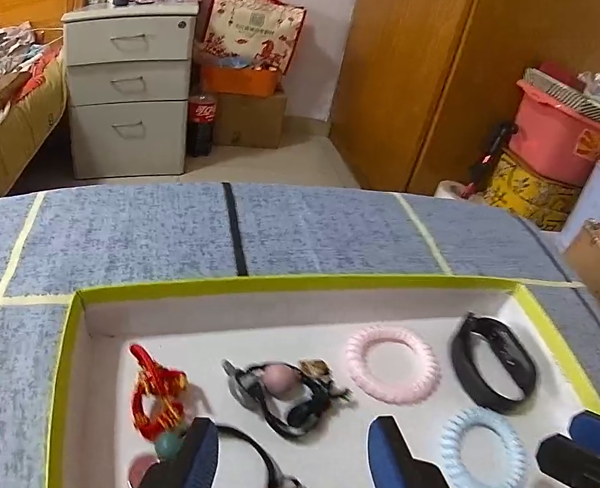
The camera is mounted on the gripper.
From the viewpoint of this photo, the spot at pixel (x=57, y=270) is 0.219 metres away.
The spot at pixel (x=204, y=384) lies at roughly 0.179 metres from the camera.
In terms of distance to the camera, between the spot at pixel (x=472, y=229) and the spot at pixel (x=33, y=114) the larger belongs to the spot at pixel (x=33, y=114).
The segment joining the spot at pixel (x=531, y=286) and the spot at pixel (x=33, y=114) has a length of 1.095 metres.
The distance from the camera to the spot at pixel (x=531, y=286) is 0.306 metres.
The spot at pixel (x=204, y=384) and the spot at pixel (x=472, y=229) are 0.281 metres apart.
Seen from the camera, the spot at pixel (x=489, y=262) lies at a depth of 0.317 metres.
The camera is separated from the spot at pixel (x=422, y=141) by 1.039 metres.
